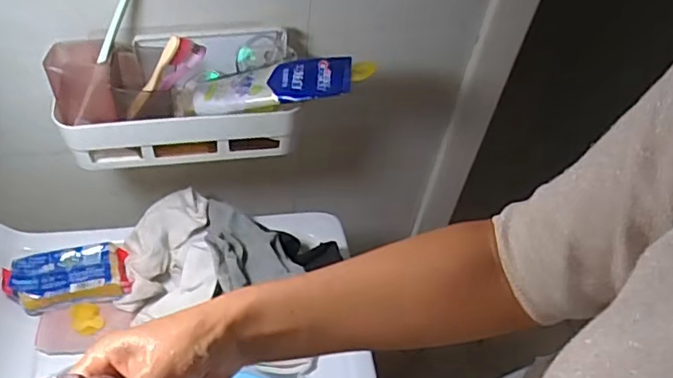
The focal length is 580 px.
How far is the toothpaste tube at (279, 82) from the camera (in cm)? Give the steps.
Edge pixels: (186, 100), (352, 70)
Physical size ≈ 17.2 cm
Size in the image = √((352 - 186)² + (100 - 70)²) = 169 px
Distance from the camera = focal length × physical size / size in the image = 580 × 17.2 / 169 = 59.0 cm
